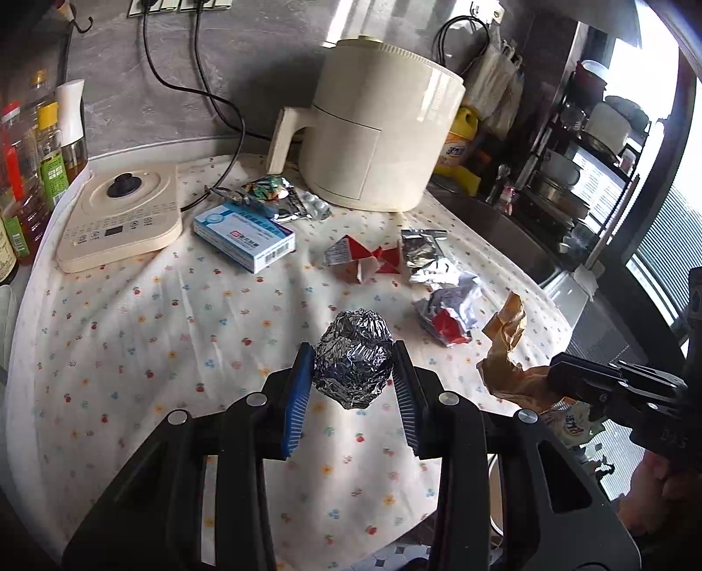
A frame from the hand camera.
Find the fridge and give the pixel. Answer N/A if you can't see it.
N/A
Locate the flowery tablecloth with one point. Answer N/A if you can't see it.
(132, 334)
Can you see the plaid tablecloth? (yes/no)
No.
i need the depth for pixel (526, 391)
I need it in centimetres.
12.7
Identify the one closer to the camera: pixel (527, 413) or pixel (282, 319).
pixel (527, 413)
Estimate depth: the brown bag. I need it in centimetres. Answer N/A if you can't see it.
14.6
